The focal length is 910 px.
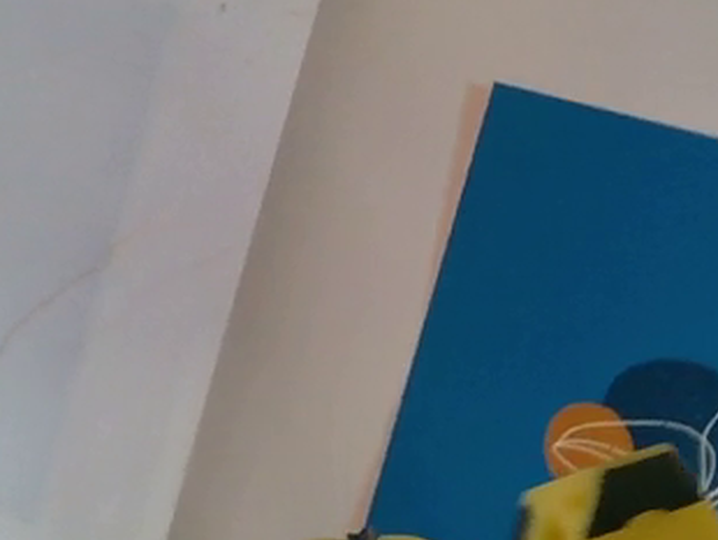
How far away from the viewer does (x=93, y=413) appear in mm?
464

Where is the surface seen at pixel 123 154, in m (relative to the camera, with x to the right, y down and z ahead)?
(-0.107, -0.053, 0.412)

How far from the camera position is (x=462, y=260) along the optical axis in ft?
2.139

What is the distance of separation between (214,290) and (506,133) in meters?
0.235

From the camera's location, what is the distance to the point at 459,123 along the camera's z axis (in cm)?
65.4

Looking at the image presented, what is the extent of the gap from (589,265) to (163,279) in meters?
0.301

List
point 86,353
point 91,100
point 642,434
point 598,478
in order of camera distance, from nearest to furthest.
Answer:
point 598,478 → point 91,100 → point 86,353 → point 642,434

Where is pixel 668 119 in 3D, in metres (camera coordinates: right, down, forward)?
(0.214, -0.104, 0.628)

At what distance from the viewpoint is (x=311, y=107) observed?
662 millimetres

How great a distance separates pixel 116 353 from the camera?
467 mm

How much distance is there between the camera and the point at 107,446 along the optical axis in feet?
1.617

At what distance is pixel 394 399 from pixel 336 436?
51 millimetres

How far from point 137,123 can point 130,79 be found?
0.024 metres

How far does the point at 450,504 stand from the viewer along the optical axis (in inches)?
25.62

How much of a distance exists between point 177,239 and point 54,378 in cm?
11.8

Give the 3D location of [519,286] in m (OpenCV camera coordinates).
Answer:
(0.113, 0.011, 0.645)

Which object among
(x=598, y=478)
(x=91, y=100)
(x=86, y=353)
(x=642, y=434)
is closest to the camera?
(x=598, y=478)

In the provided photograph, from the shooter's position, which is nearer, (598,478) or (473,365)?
(598,478)

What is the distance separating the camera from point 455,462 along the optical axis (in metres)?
0.650

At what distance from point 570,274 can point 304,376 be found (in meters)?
0.204

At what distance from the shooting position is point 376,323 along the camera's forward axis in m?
0.661

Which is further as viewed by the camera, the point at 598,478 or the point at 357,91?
the point at 357,91

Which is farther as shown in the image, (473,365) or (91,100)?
(473,365)
